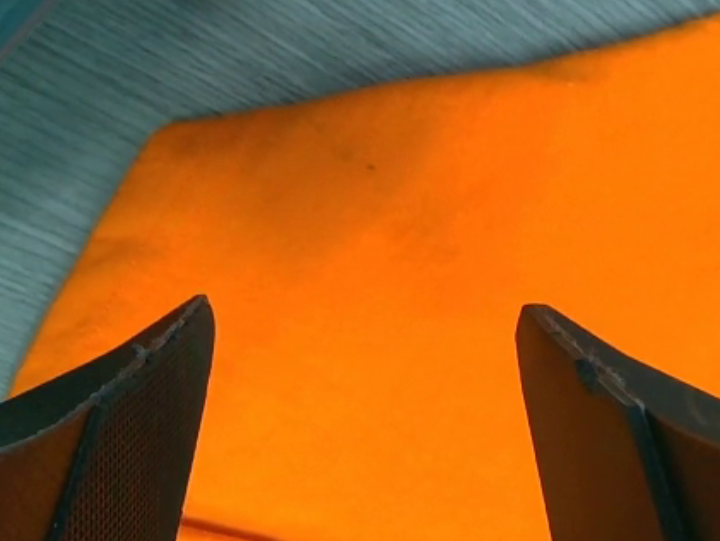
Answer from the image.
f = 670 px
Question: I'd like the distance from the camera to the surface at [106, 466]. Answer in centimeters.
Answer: 9.2 centimeters

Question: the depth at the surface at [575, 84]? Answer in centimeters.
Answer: 19.6 centimeters

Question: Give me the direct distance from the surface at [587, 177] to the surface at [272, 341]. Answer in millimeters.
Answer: 110 millimeters

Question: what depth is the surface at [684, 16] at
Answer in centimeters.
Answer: 20.1 centimeters

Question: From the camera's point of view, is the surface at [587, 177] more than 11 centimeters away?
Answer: yep

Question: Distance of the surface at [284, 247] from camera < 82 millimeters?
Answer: nope

